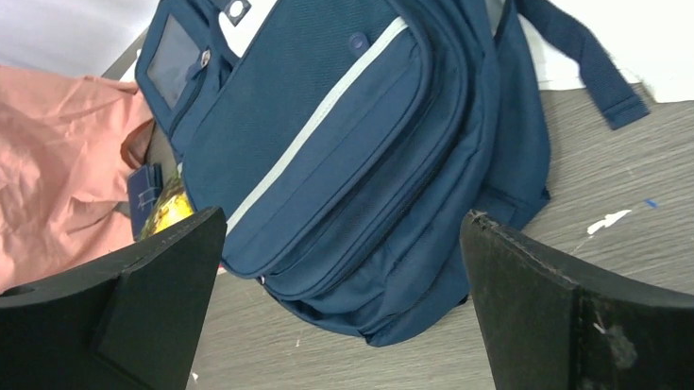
[request] What lateral offset do the fingertips have to make up to be aligned with the bag near (336, 76)?
[reply] 0.4 cm to the left.
[request] How far ahead along the tool axis is the bag near (336, 76) from the TCP?
[reply] 14.8 cm.
